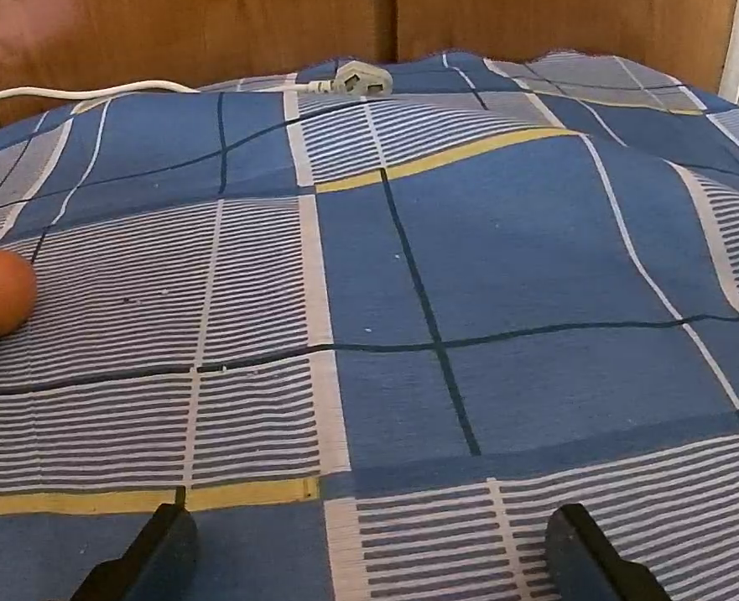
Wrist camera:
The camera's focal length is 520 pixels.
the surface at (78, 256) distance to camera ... 21 cm
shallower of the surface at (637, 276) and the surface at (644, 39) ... The surface at (637, 276)
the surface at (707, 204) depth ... 19 cm
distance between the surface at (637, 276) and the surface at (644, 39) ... 40 cm
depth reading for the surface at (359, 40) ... 42 cm
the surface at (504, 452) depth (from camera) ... 13 cm
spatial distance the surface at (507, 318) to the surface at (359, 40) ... 35 cm
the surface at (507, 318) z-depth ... 17 cm
